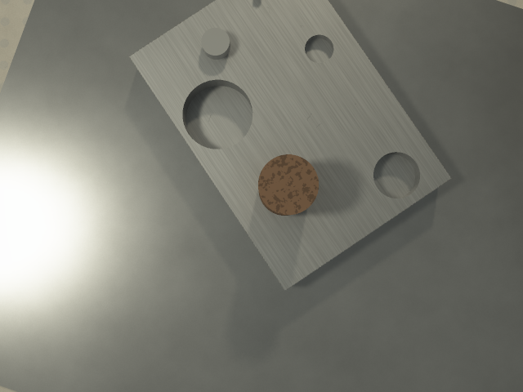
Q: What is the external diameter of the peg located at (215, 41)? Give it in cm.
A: 2.1 cm
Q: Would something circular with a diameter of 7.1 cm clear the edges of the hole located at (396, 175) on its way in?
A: No
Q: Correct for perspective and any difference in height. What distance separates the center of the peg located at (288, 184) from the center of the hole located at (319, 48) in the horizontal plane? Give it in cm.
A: 11.0 cm
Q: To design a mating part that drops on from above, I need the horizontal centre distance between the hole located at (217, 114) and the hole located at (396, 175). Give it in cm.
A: 14.2 cm
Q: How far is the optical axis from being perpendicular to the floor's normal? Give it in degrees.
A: 87 degrees
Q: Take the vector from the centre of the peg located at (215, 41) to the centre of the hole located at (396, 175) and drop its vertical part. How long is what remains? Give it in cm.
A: 16.8 cm
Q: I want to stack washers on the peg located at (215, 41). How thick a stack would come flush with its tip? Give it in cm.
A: 0.9 cm
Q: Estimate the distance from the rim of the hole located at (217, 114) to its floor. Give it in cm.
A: 1.7 cm
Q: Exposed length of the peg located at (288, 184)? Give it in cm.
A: 5.2 cm
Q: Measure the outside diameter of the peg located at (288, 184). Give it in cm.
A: 3.9 cm
